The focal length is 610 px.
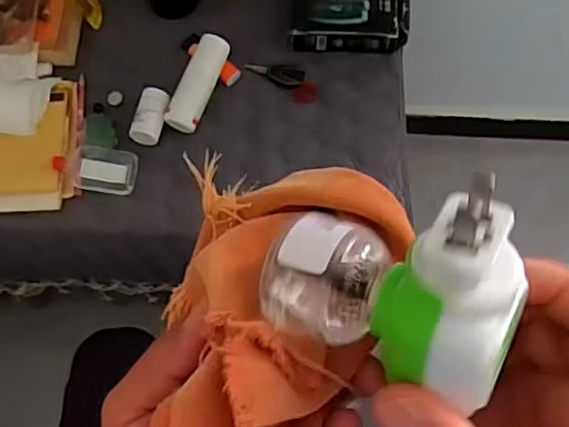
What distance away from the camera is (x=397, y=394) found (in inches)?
7.73

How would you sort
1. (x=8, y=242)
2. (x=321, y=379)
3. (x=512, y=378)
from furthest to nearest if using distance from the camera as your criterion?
1. (x=8, y=242)
2. (x=512, y=378)
3. (x=321, y=379)

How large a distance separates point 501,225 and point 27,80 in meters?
0.665

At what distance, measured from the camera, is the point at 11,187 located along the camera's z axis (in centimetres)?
67.7

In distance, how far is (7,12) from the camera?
0.719 metres

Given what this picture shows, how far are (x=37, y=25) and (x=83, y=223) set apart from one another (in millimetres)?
248

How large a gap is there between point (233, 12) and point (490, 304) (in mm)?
666

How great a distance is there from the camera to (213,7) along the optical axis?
0.769 m

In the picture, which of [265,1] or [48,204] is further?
[265,1]

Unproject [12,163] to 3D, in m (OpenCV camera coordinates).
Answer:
(-0.310, -0.057, 0.684)

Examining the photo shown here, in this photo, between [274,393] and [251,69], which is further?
[251,69]

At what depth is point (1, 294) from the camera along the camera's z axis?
989 millimetres

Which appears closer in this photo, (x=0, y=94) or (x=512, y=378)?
(x=512, y=378)

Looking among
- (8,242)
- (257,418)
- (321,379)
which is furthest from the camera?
(8,242)

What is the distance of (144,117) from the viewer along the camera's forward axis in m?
0.694

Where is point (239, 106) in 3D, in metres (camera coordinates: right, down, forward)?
(-0.054, -0.129, 0.734)

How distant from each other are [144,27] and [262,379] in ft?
2.142

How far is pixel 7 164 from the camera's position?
684 mm

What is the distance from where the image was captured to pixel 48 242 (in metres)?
0.745

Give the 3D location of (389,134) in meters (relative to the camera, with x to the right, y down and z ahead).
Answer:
(0.121, -0.092, 0.709)

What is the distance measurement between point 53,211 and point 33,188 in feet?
0.111

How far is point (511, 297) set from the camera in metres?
0.183

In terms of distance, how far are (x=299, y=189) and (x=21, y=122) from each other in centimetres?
53.8
